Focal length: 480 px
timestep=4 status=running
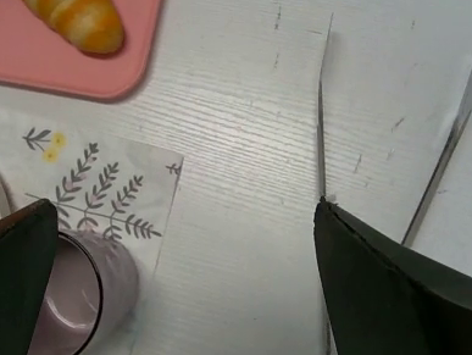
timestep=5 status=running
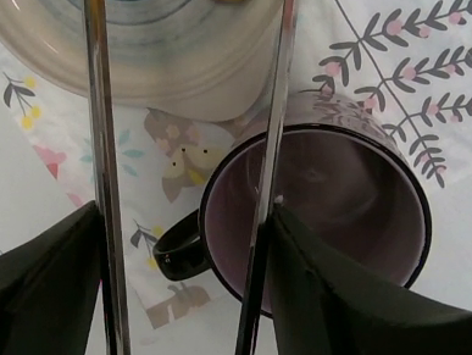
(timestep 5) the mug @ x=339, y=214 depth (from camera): 0.251m
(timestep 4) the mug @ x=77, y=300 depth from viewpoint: 0.363m
